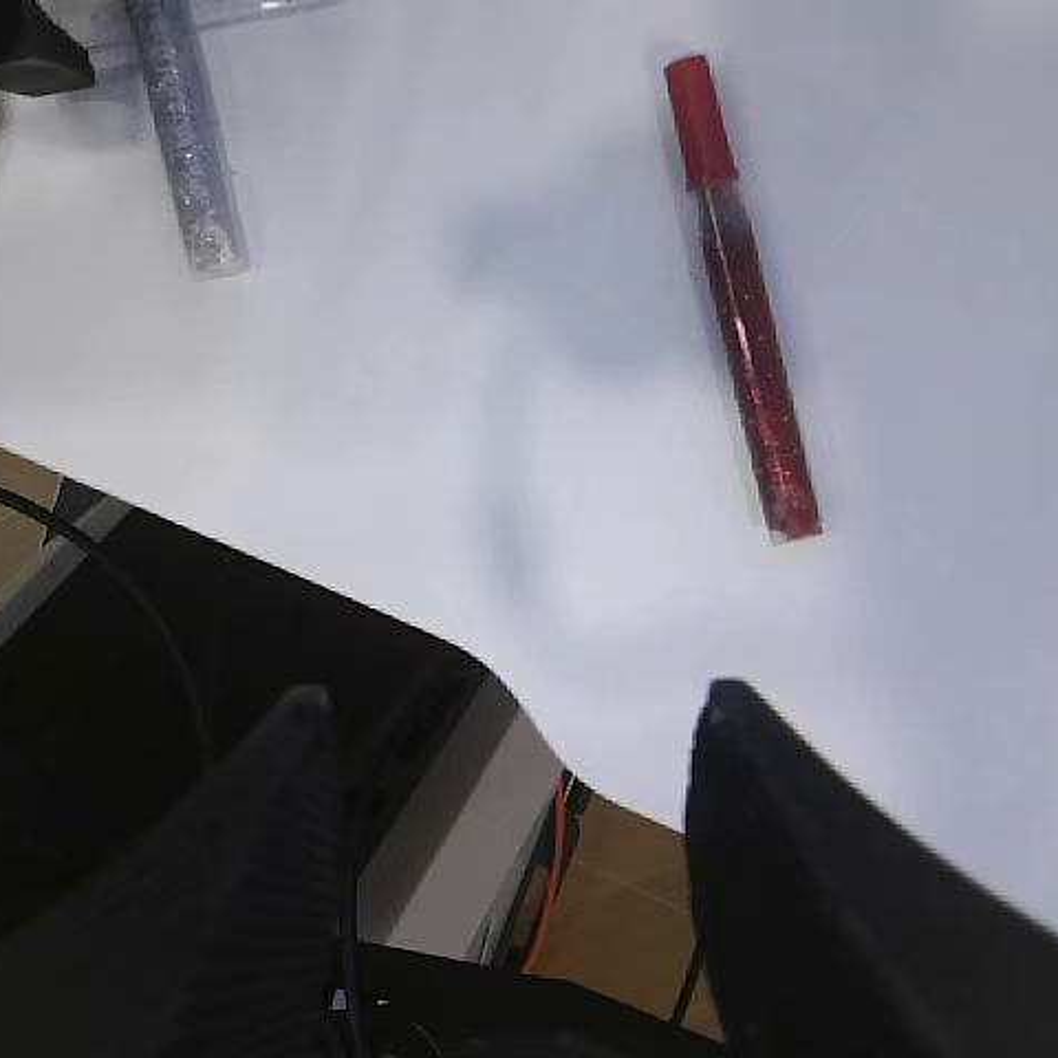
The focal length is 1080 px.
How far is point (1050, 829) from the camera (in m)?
0.301
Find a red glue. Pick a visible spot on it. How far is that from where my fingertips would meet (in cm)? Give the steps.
Where the fingertips would meet: at (507, 713), depth ≈ 12.1 cm
Red glue: at (746, 331), depth ≈ 28.6 cm
Ahead = object depth − fingertip depth = 28.6 − 12.1 = 16.5 cm
Right of the fingertips ≈ 6.2 cm
Down from the fingertips ≈ -6.6 cm
Distance = √(ahead² + right² + down²) = √(16.5² + 6.2² + (-6.6)²) = 18.8 cm
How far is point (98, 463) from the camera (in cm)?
32.8
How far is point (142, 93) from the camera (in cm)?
31.2
